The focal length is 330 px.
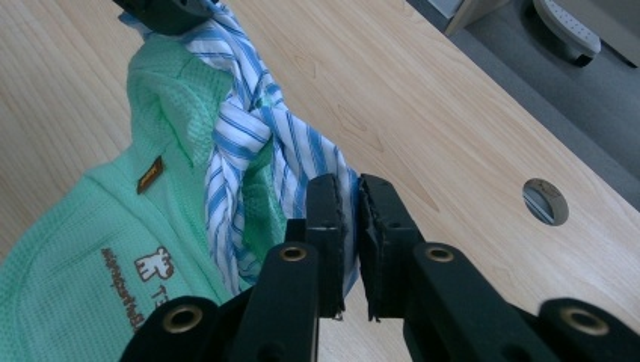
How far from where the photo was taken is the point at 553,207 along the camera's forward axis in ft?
1.033

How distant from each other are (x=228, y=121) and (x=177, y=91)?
5.2 cm

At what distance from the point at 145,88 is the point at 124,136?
0.131m

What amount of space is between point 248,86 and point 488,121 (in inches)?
12.22

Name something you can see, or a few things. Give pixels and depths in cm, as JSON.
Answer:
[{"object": "small brown woven tag", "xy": [150, 175], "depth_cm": 22.9}, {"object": "small white bear-like logo", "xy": [154, 266], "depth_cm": 21.5}]

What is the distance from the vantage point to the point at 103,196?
0.228 meters

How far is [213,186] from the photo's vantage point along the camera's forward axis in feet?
0.315

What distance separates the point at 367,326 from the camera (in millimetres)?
229

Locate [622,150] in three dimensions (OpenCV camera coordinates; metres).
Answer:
(1.115, -0.112, 1.198)

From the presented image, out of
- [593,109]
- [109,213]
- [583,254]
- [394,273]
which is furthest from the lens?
[593,109]

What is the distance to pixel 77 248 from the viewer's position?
21.0 cm

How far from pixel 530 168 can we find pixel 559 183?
0.032 metres

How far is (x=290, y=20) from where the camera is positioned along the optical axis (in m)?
0.349

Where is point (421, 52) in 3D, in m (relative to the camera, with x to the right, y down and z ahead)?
(0.116, -0.146, 0.371)

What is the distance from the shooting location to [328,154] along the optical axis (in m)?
0.090

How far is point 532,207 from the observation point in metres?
0.308

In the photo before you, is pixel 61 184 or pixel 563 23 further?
pixel 563 23

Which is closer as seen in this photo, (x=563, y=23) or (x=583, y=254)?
(x=583, y=254)
